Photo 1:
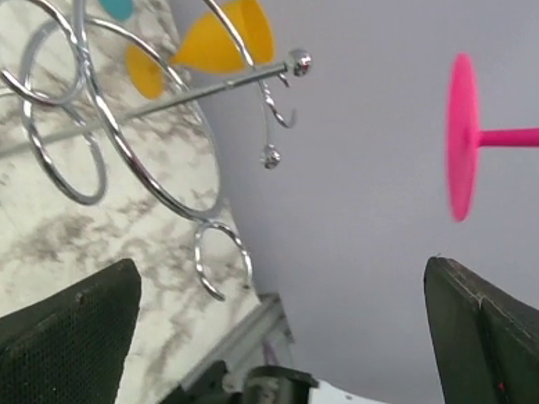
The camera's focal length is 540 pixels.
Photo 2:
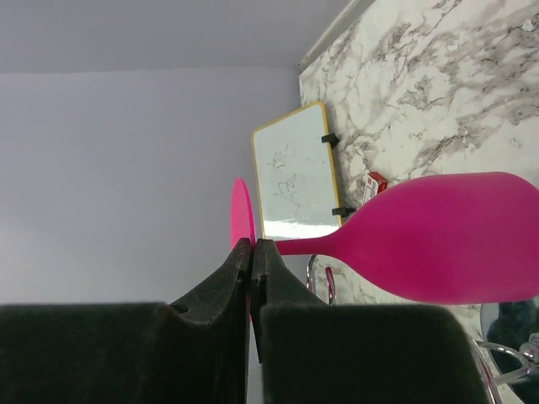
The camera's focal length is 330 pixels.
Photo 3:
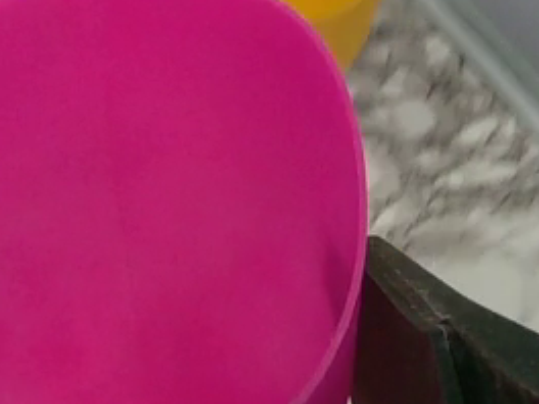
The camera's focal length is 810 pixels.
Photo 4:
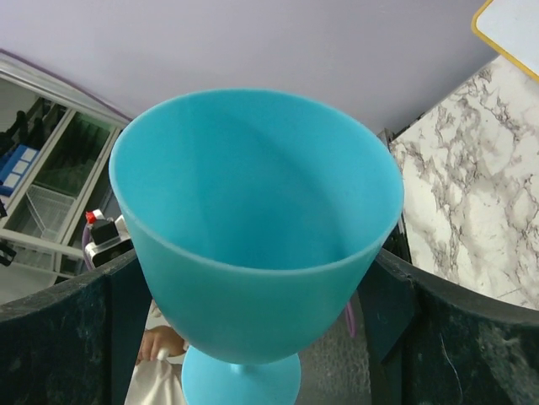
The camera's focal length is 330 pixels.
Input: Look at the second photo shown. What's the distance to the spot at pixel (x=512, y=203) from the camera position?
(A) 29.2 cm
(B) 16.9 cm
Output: (B) 16.9 cm
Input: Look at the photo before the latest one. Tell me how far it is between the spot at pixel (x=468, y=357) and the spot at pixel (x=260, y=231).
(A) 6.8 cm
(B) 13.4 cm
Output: (A) 6.8 cm
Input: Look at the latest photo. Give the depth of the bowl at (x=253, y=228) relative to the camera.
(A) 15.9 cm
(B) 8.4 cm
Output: (A) 15.9 cm
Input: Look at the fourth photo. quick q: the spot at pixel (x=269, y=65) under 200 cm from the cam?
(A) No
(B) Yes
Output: (B) Yes
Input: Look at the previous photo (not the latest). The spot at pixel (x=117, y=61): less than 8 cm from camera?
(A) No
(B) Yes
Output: (A) No
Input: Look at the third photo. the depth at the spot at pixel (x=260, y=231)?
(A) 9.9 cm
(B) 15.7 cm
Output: (B) 15.7 cm
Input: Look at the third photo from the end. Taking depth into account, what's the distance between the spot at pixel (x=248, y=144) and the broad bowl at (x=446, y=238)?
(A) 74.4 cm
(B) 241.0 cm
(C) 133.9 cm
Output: (A) 74.4 cm
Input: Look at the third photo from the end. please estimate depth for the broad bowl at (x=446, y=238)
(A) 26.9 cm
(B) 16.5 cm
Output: (B) 16.5 cm
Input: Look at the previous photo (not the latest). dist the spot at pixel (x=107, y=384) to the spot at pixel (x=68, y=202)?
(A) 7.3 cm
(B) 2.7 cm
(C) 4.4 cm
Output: (C) 4.4 cm
